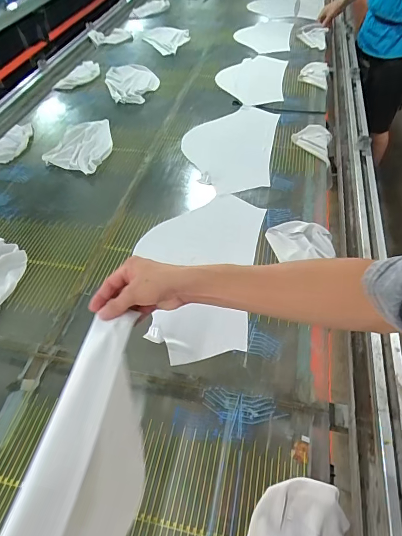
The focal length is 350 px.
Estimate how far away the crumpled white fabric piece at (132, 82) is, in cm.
141.0
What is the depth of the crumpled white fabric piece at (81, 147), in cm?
115.8
